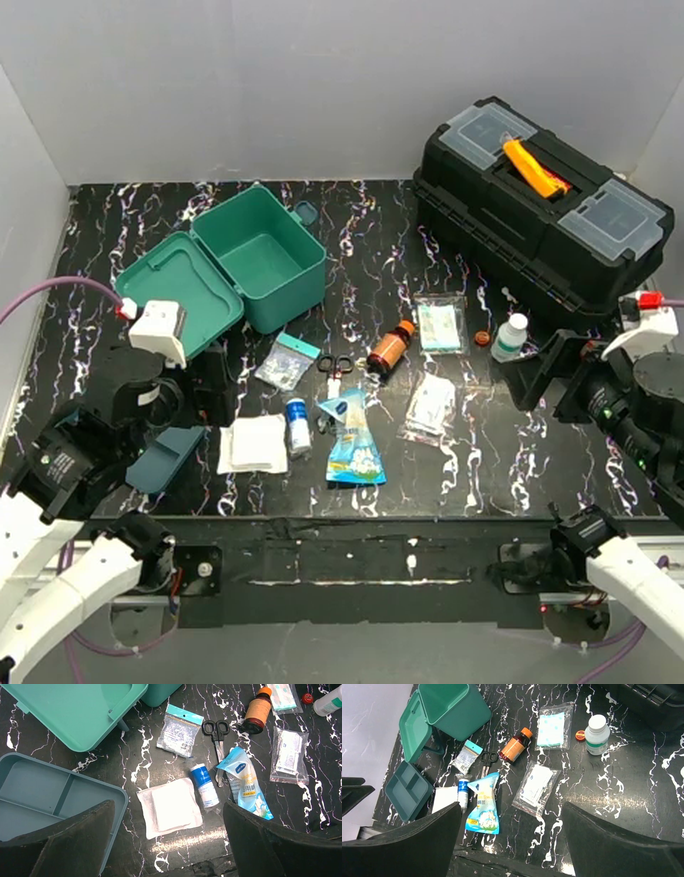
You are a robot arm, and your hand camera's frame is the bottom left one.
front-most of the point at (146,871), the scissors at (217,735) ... point at (146,871)
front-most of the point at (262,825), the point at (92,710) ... point at (262,825)
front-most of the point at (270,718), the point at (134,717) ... point at (134,717)
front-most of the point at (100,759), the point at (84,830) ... point at (84,830)
